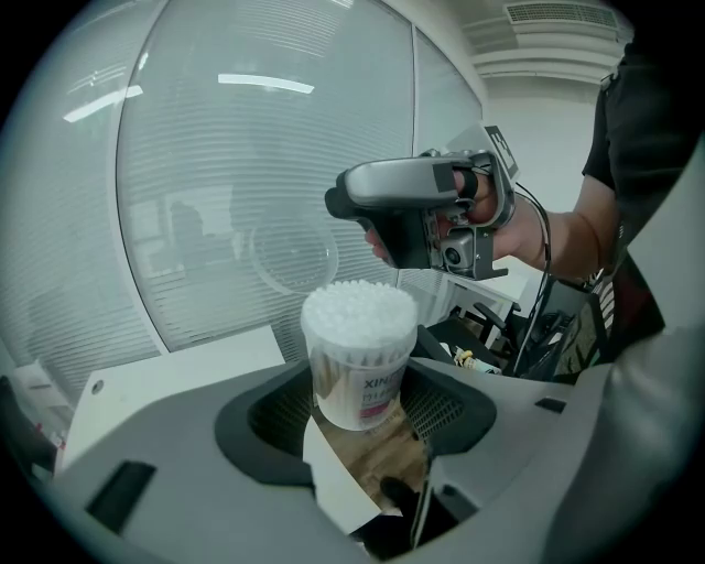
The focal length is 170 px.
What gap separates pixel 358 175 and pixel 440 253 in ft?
0.381

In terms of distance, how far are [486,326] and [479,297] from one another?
996mm

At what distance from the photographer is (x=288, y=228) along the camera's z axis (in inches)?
19.33

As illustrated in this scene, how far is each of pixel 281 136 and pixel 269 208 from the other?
219mm

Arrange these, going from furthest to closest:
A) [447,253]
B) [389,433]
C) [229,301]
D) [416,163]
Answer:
[389,433]
[229,301]
[447,253]
[416,163]

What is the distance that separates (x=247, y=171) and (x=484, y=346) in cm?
139.6

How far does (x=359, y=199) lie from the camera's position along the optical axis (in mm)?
92

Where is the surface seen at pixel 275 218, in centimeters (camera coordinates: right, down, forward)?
(-23.4, -18.9, 45.9)

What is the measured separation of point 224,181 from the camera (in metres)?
0.336

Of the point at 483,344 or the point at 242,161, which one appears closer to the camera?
the point at 242,161

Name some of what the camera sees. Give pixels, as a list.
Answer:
- clear round lid [292,255]

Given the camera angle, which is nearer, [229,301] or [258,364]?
[258,364]

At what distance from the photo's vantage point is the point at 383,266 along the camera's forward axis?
80.5cm

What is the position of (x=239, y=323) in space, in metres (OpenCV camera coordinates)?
(-0.395, 0.147, 0.503)

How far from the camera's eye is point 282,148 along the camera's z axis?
0.382m

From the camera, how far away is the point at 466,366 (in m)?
0.727

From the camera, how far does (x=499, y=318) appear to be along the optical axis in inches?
32.29

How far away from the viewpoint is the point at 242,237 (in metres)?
0.424
